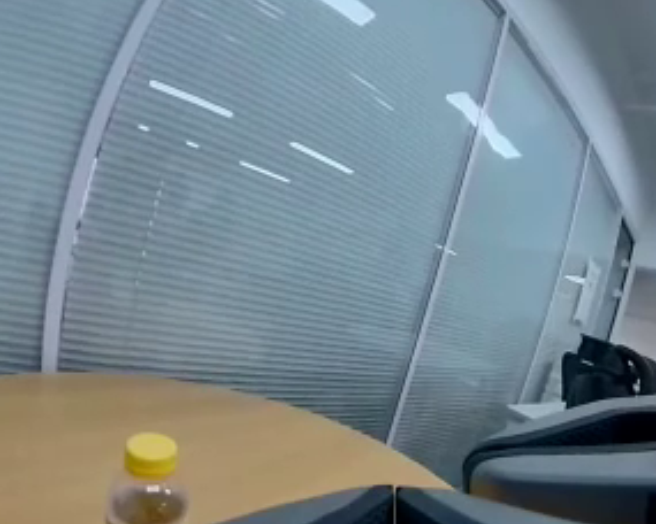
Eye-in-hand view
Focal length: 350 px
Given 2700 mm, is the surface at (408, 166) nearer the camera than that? Yes.
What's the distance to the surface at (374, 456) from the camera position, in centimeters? 64.0 cm.
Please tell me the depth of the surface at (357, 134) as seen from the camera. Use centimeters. 100.6 cm.
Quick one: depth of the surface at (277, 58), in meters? 0.856 m.
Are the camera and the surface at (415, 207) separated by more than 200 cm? No.
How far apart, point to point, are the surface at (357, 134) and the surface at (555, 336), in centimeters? 186.7 cm.
